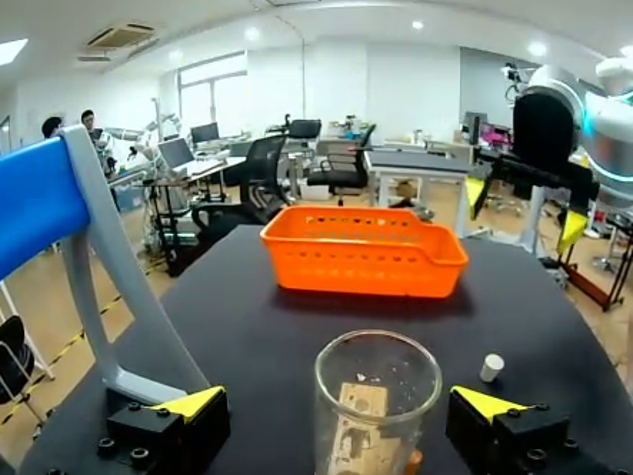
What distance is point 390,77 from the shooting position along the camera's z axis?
451.4cm

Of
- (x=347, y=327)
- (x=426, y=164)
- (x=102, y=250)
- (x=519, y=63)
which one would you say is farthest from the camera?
(x=519, y=63)

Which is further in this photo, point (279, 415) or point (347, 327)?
point (347, 327)

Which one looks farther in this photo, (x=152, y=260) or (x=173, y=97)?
(x=173, y=97)

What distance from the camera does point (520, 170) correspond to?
264 millimetres

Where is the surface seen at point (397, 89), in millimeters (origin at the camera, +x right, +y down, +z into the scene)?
(1307, -2552, 4561)

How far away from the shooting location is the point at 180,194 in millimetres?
2600

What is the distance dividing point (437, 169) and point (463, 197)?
287 millimetres

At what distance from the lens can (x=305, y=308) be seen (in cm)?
40.6

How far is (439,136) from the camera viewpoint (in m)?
4.691

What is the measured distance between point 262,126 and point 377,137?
2.058m

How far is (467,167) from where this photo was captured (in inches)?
65.74

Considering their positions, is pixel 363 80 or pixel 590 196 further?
pixel 363 80

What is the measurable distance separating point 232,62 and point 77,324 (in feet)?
16.775

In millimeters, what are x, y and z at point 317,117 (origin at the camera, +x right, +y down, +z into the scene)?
(2, -2089, 4974)

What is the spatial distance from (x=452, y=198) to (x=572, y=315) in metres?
3.817

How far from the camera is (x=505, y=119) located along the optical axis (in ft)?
14.085

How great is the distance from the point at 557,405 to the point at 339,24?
4.851 m

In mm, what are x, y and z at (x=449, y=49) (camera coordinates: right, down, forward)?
(2149, -3333, 4101)

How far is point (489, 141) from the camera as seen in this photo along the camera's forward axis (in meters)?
4.146

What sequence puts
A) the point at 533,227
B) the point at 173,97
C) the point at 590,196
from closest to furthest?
the point at 590,196, the point at 533,227, the point at 173,97

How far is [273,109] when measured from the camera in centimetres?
507.4

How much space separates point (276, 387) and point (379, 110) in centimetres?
515.8
